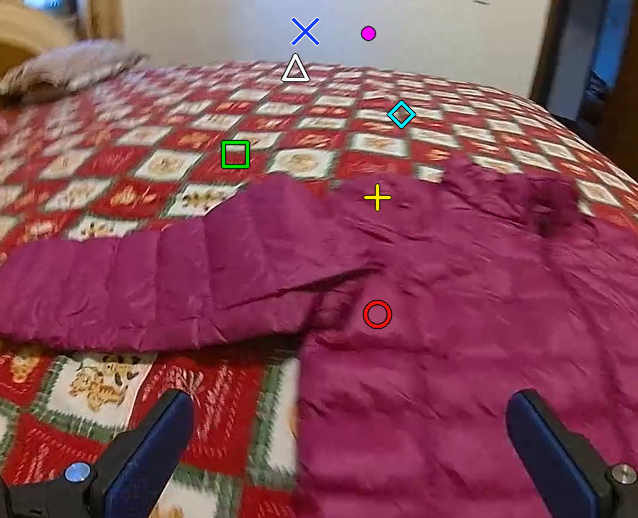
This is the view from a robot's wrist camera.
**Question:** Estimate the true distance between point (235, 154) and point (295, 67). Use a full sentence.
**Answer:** The segment joining point (235, 154) and point (295, 67) has a length of 78.7 cm.

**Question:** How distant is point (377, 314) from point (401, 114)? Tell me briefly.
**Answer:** From point (401, 114) to point (377, 314) it is 59.2 cm.

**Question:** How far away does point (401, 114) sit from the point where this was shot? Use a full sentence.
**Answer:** As far as I can tell, point (401, 114) is 71.7 cm from the camera.

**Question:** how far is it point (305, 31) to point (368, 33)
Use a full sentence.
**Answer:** A string stretched from point (305, 31) to point (368, 33) would measure 35.6 cm.

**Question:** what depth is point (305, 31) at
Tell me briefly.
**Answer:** From the lens, point (305, 31) is about 188.2 cm away.

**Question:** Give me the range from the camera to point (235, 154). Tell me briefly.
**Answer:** The range from the camera to point (235, 154) is 52.0 cm.

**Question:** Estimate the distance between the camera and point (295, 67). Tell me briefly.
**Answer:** The scene depth at point (295, 67) is 113.8 cm.

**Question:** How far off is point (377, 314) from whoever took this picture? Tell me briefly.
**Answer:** Point (377, 314) has a depth from the camera of 24.1 cm.

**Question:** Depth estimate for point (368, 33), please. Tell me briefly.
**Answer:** In camera coordinates, point (368, 33) has a depth of 187.1 cm.

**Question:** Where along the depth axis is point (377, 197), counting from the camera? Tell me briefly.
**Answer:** Measured from the camera, point (377, 197) is 35.8 cm away.

